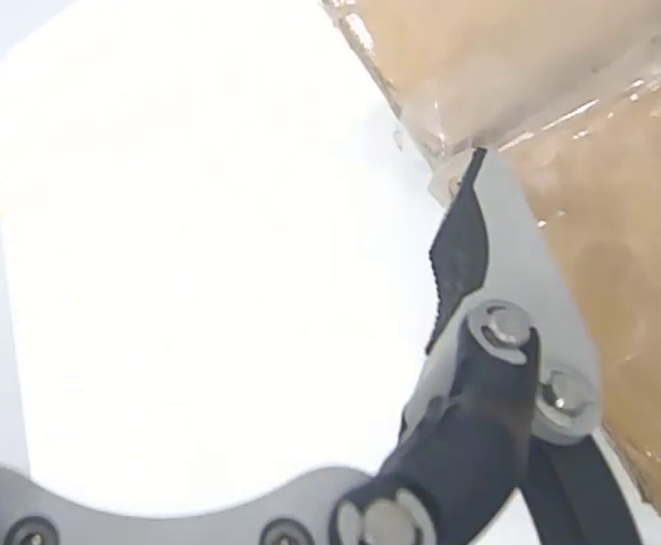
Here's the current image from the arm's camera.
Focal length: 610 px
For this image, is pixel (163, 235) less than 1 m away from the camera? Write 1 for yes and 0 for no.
1
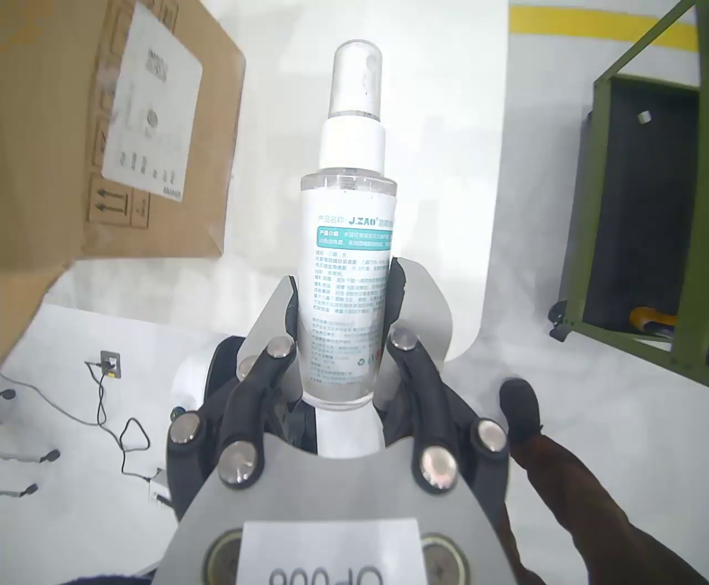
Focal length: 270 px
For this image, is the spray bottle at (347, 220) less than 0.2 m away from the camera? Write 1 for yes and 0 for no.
1
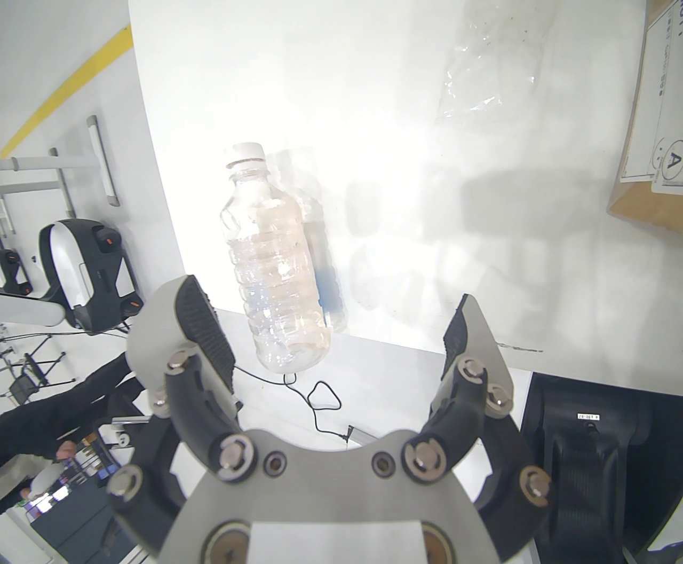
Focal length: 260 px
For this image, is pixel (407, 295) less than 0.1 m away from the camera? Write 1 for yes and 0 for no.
0
